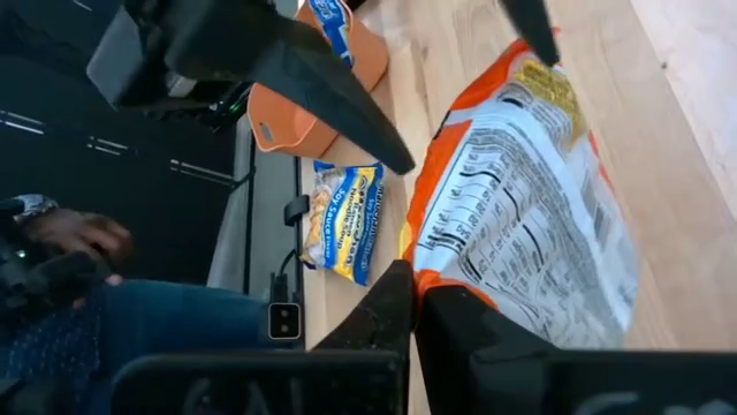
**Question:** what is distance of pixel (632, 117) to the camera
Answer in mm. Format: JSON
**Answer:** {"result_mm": 264}

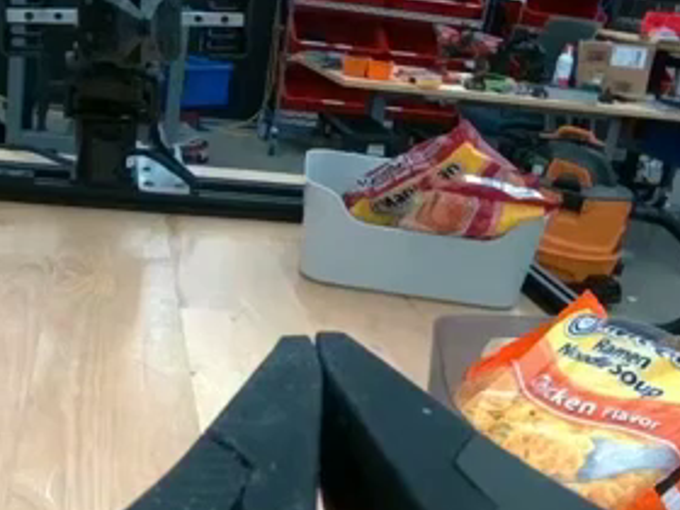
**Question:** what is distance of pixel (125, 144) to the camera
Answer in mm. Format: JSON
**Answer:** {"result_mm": 717}

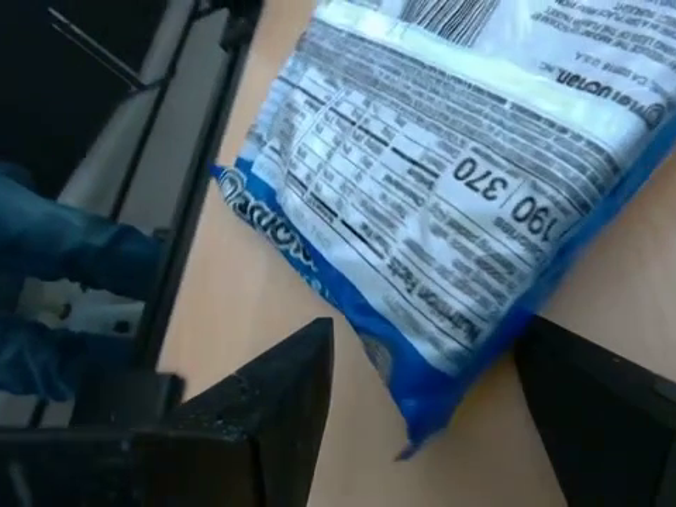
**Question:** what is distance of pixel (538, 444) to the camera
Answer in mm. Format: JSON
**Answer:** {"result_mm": 94}

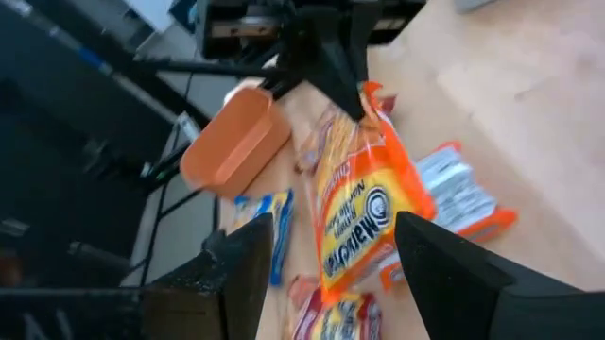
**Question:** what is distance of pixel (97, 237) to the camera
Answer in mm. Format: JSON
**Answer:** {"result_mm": 2313}

